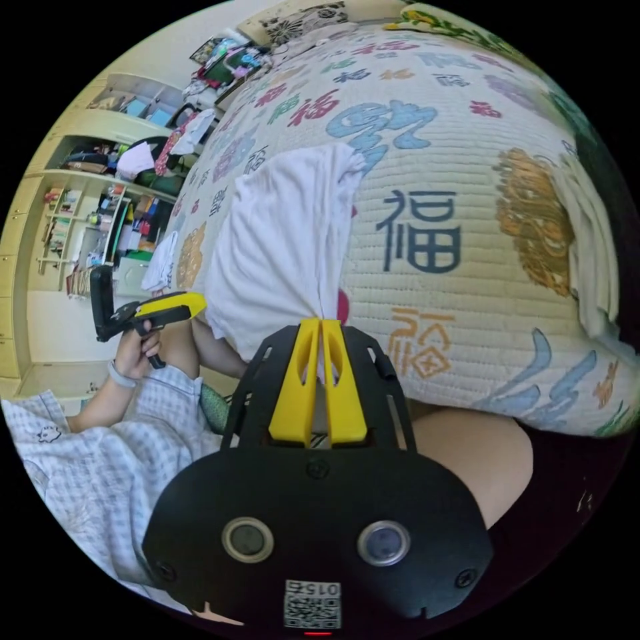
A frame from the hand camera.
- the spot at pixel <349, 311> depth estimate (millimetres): 147
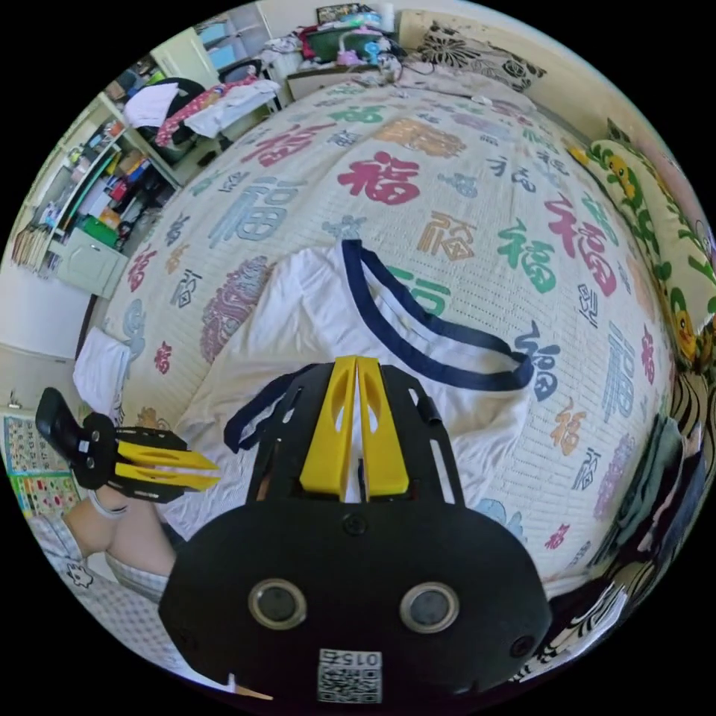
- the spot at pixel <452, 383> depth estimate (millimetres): 166
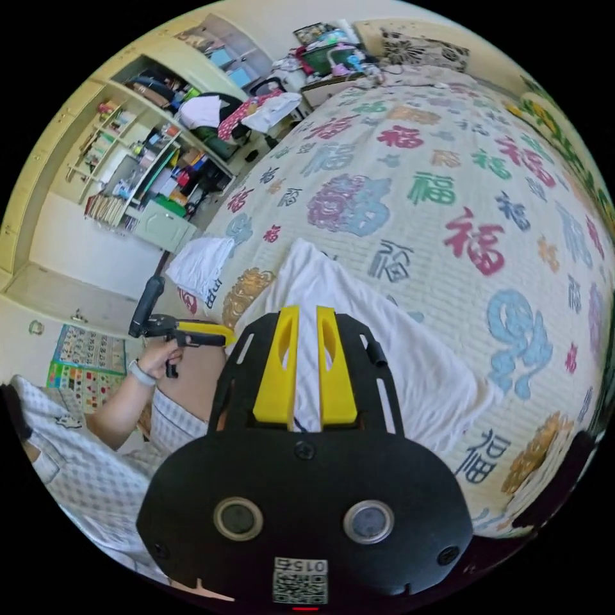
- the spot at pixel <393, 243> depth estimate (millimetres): 219
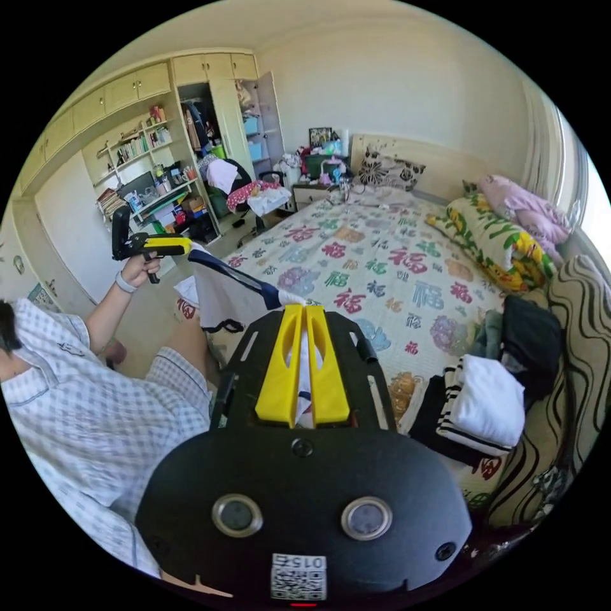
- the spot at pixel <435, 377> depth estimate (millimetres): 317
